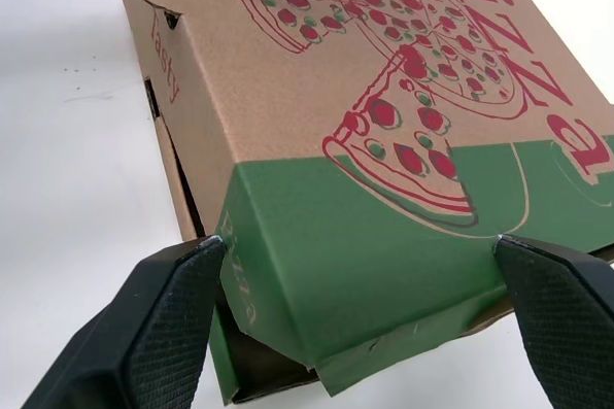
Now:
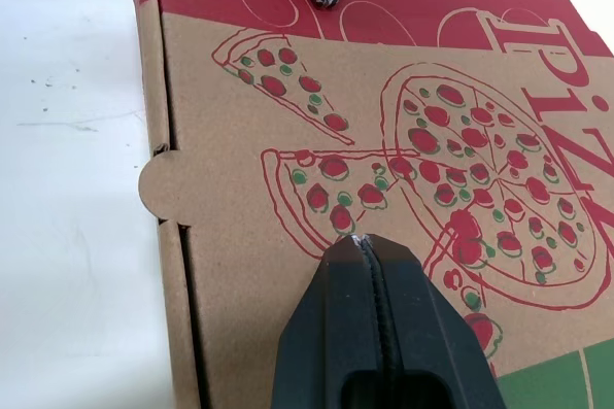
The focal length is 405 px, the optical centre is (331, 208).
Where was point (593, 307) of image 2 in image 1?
[517, 121]
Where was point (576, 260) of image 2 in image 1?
[500, 91]
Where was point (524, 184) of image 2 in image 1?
[455, 39]
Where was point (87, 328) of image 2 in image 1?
[124, 214]
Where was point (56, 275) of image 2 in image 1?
[92, 179]
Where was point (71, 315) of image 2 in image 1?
[110, 206]
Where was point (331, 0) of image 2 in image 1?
out of view
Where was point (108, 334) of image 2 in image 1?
[142, 215]
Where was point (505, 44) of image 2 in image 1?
out of view
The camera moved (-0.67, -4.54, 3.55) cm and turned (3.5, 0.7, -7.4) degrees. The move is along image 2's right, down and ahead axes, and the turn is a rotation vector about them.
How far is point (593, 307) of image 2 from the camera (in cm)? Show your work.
In image 1: (517, 121)
Lens distortion: small
Corrected for the turn = (517, 121) rotated by (-3.5, -0.7, 7.4) degrees = (517, 171)
Shift in y = 171 - 307 = -136 px
Pixels from centre = 171 - 208 = -37 px
Depth = (focal length * move down - pixels from centre * move ahead) / shift = (405 * (-4.54) - (-37) * 3.55) / (-136) = (-1838.7 - (-131.35)) / (-136) = -1707.35 / (-136) = 12.6 cm
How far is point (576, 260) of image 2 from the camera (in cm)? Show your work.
In image 1: (500, 91)
Lens distortion: small
Corrected for the turn = (500, 91) rotated by (-3.5, -0.7, 7.4) degrees = (504, 140)
Shift in y = 140 - 260 = -120 px
Pixels from centre = 140 - 208 = -68 px
Depth = (focal length * move down - pixels from centre * move ahead) / shift = (405 * (-4.54) - (-68) * 3.55) / (-120) = (-1838.7 - (-241.4)) / (-120) = -1597.3 / (-120) = 13.3 cm
